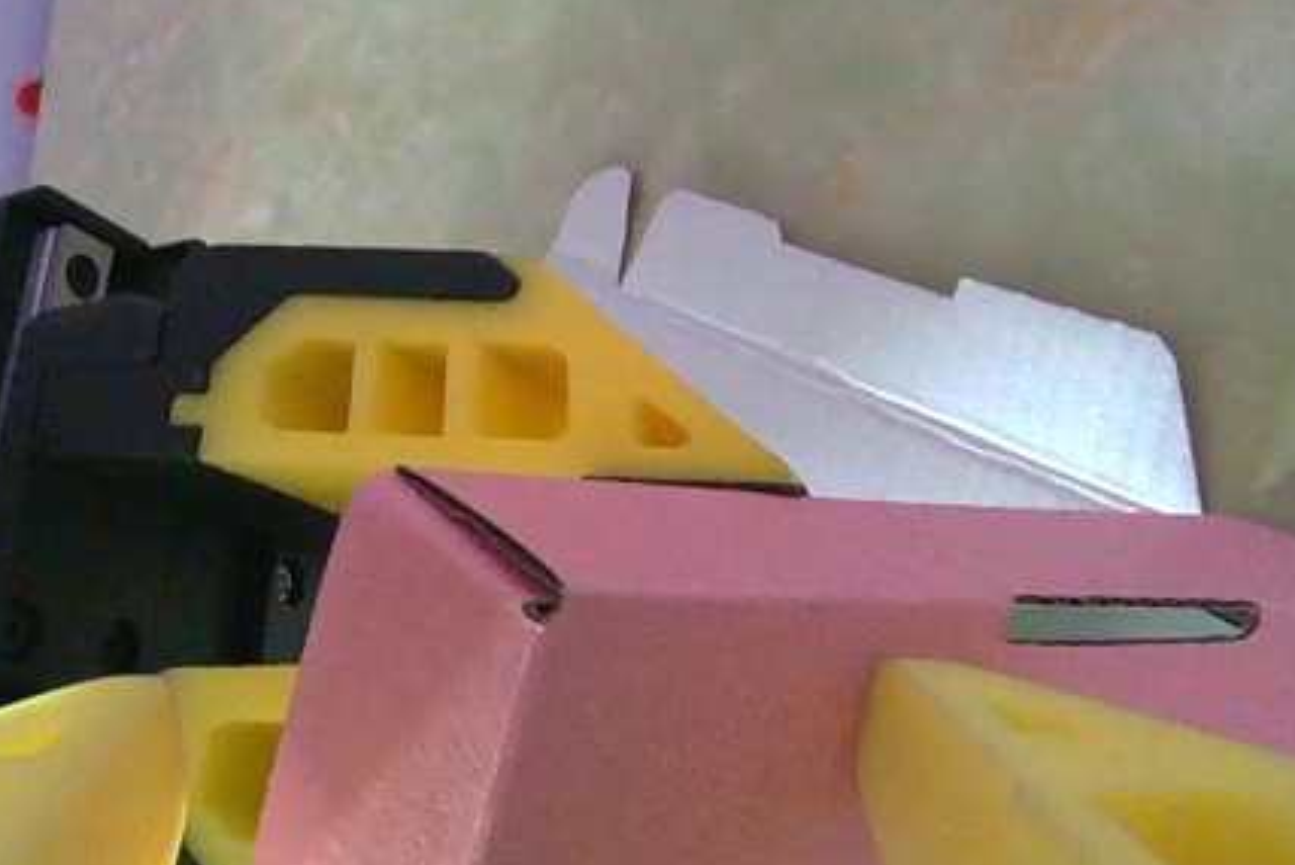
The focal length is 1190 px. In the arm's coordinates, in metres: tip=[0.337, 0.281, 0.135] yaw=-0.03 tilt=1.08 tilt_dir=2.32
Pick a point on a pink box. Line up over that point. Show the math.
Pink box: pixel (568, 760)
Going straight down, the gripper lands at: (1218, 630)
Gap right in the image ~ 0.012 m, after correcting for the viewing angle (in raw pixels, the point is left of the landing spot)
Gap up in the image ~ -0.001 m
Image right, in the arm's axes = (cos(yaw), sin(yaw)) = (cos(-0.03), sin(-0.03)) = (1.000, -0.030)
Image up, in the arm's axes = (-sin(yaw), cos(yaw)) = (0.030, 1.000)
Move = gap right * image right + gap up * image up = 0.012 * (1.000, -0.030) + (-0.001) * (0.030, 1.000) = (0.012, -0.001) m
Target = tip + move = (0.337, 0.281) + (0.012, -0.001) = (0.349, 0.280) m
Distance to move = sqrt(0.012**2 + (-0.001)**2) = 0.012 m
Lined up already (within 0.02 m)? 0.012 < 0.02, so yes
